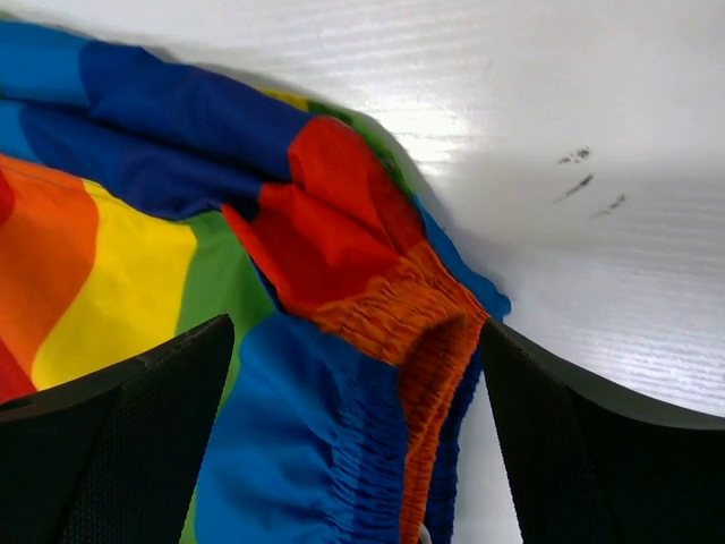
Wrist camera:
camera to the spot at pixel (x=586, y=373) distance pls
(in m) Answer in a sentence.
That's 0.096 m.
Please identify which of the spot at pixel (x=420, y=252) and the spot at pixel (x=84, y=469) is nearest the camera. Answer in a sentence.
The nearer one is the spot at pixel (x=84, y=469).
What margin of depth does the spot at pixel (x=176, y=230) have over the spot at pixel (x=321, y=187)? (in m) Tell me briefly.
Something like 0.041 m.
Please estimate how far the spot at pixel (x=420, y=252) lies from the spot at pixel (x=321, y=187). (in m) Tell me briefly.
Approximately 0.046 m.
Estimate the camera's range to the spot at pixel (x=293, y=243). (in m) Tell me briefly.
Approximately 0.174 m.
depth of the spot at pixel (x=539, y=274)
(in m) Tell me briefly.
Approximately 0.181 m.
